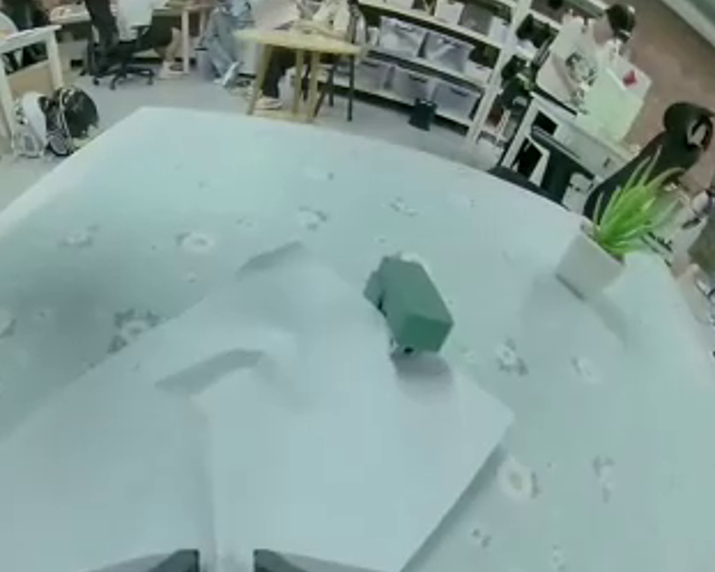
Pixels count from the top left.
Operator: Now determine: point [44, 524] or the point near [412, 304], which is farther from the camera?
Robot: point near [412, 304]
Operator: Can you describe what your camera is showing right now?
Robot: I'm looking over a pale, flower-patterned table with a white sheet, a green block-like object and a potted plant on it, in a busy room with shelves, desks and people behind.
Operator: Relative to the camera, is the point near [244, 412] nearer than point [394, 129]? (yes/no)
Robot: Yes
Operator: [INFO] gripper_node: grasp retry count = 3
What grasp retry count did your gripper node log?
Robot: The logged grasp retry count is 3.
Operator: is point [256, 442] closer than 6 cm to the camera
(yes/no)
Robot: No
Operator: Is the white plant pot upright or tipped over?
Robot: Upright.
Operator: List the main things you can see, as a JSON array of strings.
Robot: ["flower-patterned table surface", "white sheet", "green block-like object", "potted plant", "shelves with storage bins", "round wooden table", "office chair", "backpack", "people", "gripper tips"]
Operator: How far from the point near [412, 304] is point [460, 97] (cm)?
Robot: 426.3
